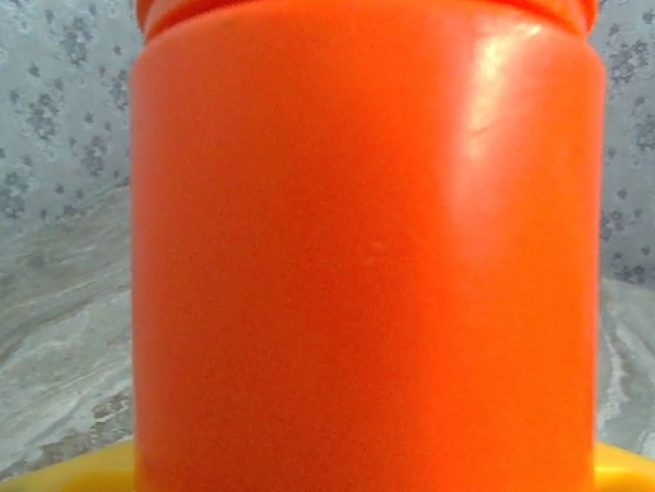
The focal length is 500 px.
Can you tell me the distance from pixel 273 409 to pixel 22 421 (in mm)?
382

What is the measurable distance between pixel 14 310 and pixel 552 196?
486 millimetres

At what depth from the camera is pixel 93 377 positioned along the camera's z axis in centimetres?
38.7

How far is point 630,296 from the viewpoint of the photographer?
0.56m

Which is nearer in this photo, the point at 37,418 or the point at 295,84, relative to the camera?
the point at 295,84

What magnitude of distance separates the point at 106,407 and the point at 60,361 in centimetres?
6.2

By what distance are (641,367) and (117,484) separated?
523 mm

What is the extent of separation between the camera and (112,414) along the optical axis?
362 millimetres

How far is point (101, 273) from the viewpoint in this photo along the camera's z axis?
19.18 inches

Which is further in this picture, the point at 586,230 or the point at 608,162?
the point at 608,162

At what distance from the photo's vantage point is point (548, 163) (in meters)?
0.05

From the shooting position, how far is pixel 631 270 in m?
0.65

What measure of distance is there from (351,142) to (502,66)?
0.02m

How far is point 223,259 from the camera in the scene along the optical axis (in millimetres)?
47

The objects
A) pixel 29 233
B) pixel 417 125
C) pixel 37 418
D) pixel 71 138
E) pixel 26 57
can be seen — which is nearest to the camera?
pixel 417 125

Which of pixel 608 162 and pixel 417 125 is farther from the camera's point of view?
pixel 608 162

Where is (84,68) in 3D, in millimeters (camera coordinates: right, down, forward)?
(-263, -193, 558)

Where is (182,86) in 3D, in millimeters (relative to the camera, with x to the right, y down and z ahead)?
(-14, -15, 49)

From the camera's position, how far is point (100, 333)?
0.42 metres

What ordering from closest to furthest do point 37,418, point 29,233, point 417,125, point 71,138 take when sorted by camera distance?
point 417,125, point 37,418, point 29,233, point 71,138

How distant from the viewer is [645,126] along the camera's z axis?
562mm

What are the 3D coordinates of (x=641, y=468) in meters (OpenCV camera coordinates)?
(0.043, 0.030, 0.065)

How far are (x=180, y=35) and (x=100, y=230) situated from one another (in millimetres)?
545
